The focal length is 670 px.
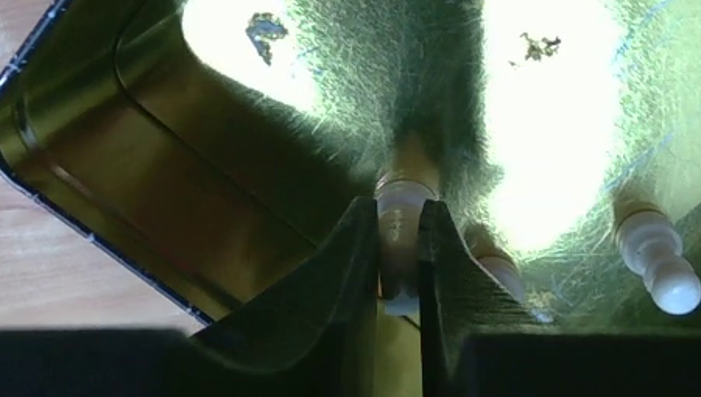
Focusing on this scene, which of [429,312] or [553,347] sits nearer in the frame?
[553,347]

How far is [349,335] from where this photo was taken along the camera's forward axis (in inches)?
3.16

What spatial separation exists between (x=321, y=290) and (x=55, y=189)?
2.49 inches

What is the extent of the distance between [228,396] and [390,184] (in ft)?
0.44

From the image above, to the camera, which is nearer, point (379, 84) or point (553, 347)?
point (553, 347)

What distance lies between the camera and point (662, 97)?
15.6 centimetres

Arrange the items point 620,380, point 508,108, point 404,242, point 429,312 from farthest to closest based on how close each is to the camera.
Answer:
point 508,108 > point 404,242 > point 429,312 > point 620,380

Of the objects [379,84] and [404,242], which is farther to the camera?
[379,84]

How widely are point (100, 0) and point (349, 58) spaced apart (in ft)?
0.19

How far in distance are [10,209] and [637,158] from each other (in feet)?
0.56

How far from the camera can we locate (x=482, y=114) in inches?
6.47

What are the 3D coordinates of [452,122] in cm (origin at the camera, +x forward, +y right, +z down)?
(16.6, 2.6, -1.9)

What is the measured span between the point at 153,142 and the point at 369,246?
0.08m

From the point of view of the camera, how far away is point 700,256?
17.5 centimetres

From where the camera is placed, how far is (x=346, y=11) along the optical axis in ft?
0.51

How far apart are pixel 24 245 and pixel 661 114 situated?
17.7 cm

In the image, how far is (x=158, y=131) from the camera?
17.0cm

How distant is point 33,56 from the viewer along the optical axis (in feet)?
0.40

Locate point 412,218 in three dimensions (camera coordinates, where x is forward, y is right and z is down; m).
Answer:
(0.130, 0.012, 0.004)

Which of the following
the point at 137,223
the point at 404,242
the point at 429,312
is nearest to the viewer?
the point at 429,312

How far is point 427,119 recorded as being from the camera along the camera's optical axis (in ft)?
0.55

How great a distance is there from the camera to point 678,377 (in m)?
0.03

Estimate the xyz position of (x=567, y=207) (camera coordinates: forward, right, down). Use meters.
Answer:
(0.174, 0.058, 0.003)
